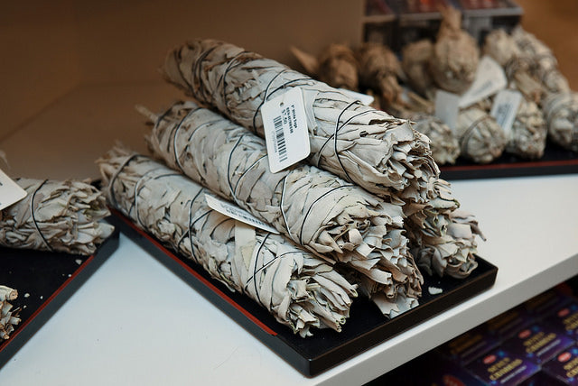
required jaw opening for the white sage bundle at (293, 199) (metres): 0.04
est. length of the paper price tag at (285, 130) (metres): 0.05
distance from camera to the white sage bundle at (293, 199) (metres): 0.57
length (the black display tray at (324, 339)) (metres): 0.23
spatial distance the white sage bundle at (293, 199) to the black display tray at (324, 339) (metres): 0.08
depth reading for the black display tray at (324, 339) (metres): 0.56
